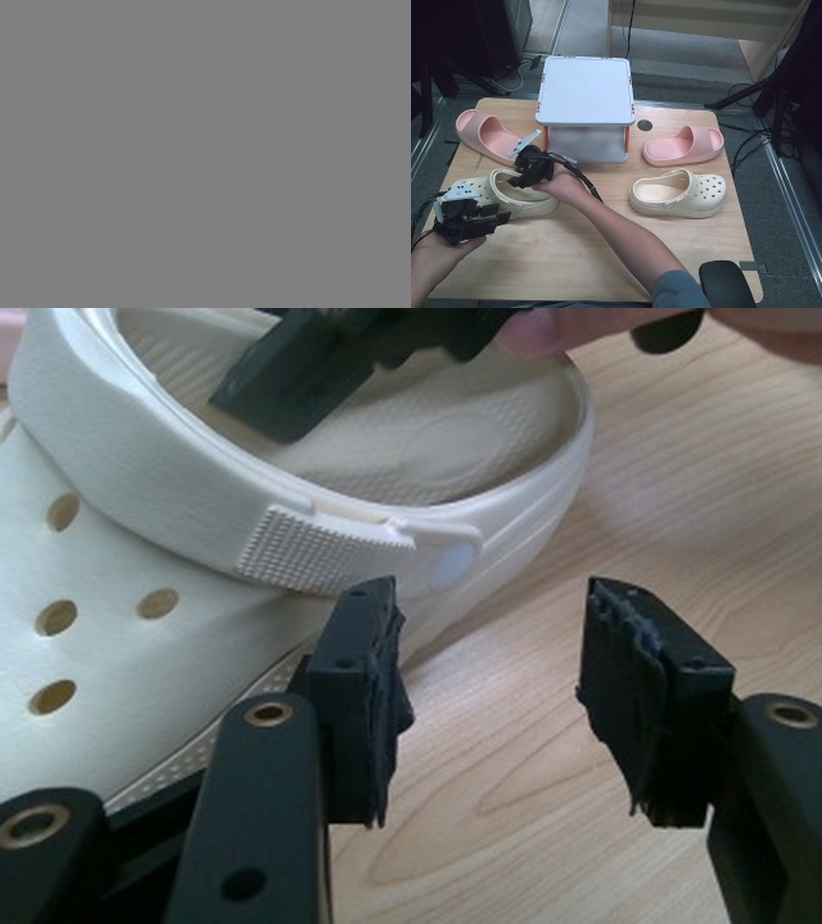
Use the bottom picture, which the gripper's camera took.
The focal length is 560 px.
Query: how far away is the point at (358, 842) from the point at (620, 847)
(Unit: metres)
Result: Around 0.08 m, point to point.
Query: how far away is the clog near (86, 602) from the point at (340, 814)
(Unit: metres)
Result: Around 0.07 m, point to point.
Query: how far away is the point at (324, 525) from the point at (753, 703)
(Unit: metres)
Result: Around 0.08 m, point to point.
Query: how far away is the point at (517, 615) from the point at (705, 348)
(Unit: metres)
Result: Around 0.20 m, point to point.
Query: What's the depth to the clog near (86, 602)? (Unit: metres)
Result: Roughly 0.12 m from the viewpoint.
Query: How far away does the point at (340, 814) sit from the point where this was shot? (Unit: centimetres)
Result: It's about 8 cm away.
